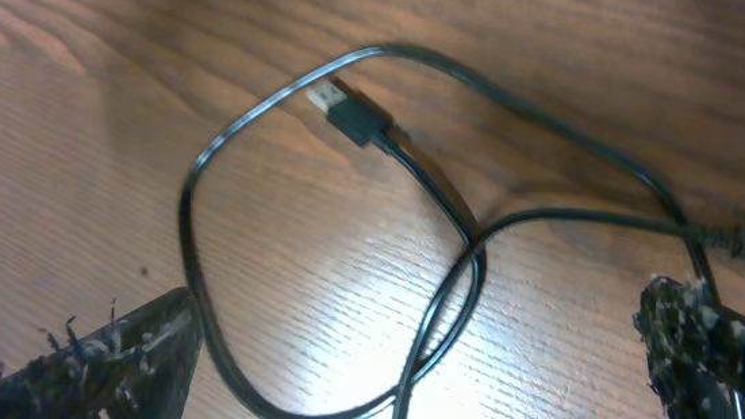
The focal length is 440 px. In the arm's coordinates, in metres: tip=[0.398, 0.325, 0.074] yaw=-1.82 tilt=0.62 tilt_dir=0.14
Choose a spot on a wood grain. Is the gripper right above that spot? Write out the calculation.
Wood grain: pixel (667, 34)
Where the gripper would land: (463, 292)
Offset right in the image ≈ 0.075 m
Offset up in the image ≈ 0.093 m
Image right, in the arm's axes = (cos(yaw), sin(yaw)) = (cos(-1.82), sin(-1.82)) = (-0.247, -0.969)
Image up, in the arm's axes = (-sin(yaw), cos(yaw)) = (0.969, -0.247)
Move = offset right * image right + offset up * image up = 0.075 * (-0.247, -0.969) + 0.093 * (0.969, -0.247) = (0.072, -0.096) m
Target = tip + move = (0.398, 0.325) + (0.072, -0.096) = (0.470, 0.229) m
Distance to move = sqrt(0.072^2 + (-0.096)^2) = 0.120 m
Lined up (within 0.02 m)? 0.120 >= 0.02, so no
